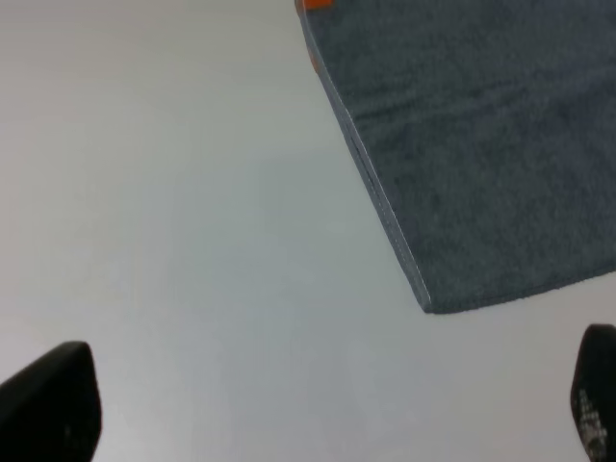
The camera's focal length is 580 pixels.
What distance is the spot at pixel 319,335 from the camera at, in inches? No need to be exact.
about 14 in

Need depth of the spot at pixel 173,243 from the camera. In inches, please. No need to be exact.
about 15 in

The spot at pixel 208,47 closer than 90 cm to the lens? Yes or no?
yes

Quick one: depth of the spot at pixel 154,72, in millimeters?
about 456 mm

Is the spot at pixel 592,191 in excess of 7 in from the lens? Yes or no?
yes

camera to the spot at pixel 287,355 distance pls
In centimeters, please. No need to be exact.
about 35 cm

